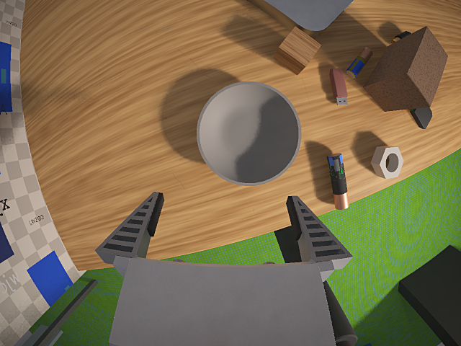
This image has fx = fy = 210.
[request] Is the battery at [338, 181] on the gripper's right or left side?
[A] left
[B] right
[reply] [B] right
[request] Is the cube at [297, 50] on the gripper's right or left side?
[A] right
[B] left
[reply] [A] right
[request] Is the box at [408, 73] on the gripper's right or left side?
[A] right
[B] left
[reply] [A] right
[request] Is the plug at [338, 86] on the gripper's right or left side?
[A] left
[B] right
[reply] [B] right
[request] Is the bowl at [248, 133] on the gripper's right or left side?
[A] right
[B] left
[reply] [A] right
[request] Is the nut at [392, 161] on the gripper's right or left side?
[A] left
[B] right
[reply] [B] right
